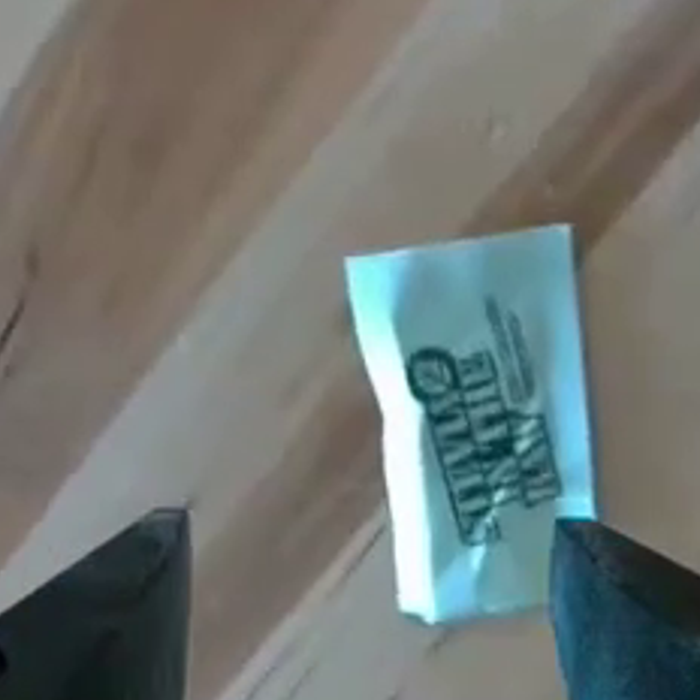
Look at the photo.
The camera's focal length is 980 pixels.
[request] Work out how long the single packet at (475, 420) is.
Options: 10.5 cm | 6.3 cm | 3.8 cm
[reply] 6.3 cm
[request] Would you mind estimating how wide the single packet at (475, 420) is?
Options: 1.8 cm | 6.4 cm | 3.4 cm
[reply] 3.4 cm
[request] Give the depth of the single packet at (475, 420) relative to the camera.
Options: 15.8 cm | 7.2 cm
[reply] 15.8 cm
